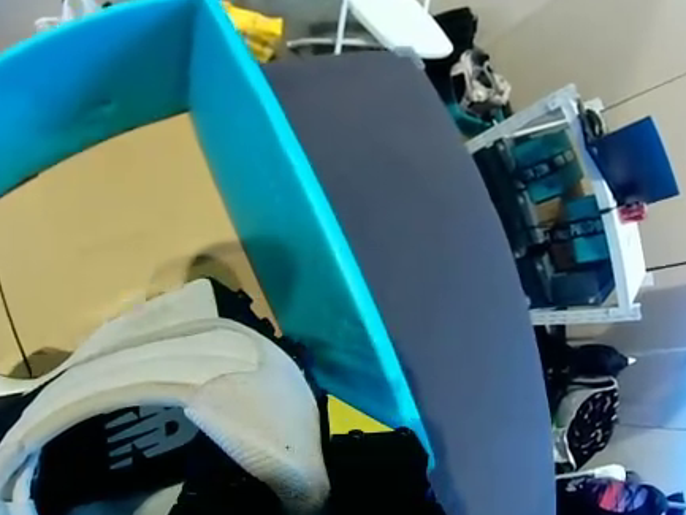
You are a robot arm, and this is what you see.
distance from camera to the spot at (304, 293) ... 0.186 metres
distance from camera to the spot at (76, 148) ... 0.196 metres
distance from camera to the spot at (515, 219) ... 1.198 metres
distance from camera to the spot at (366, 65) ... 0.363 metres
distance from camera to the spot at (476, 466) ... 0.336 metres
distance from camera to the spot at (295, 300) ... 0.203 metres
